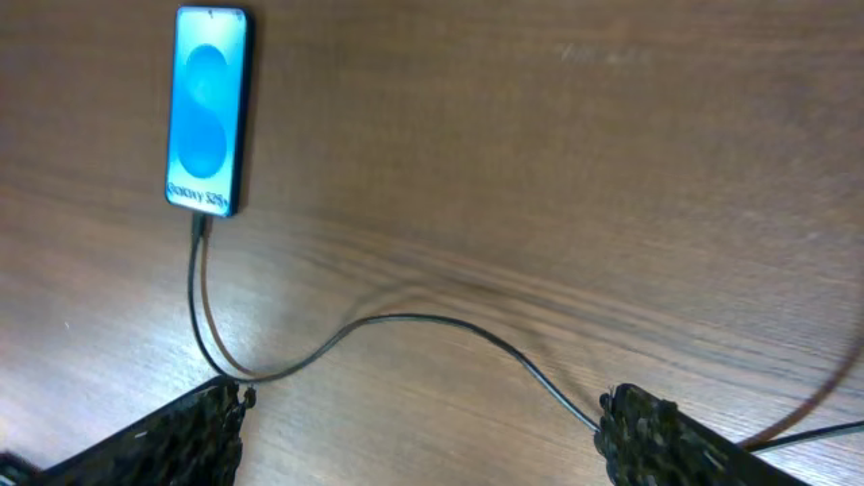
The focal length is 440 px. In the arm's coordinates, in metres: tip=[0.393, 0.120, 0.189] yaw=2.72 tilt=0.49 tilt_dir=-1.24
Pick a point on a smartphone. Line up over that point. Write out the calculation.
Smartphone: at (213, 27)
Going straight down, the gripper lands at: (534, 274)
Offset right in the image ≈ -0.244 m
Offset up in the image ≈ 0.179 m
Image right, in the arm's axes = (cos(yaw), sin(yaw)) = (cos(2.72), sin(2.72)) = (-0.912, 0.409)
Image up, in the arm's axes = (-sin(yaw), cos(yaw)) = (-0.409, -0.912)
Move = offset right × image right + offset up × image up = -0.244 × (-0.912, 0.409) + 0.179 × (-0.409, -0.912) = (0.149, -0.263) m
New position = tip + move = (0.393, 0.120) + (0.149, -0.263) = (0.542, -0.143) m
Distance to move = √(0.149² + (-0.263)²) = 0.302 m
Lined up before moving (within 0.02 m)? 0.302 ≥ 0.02, so no
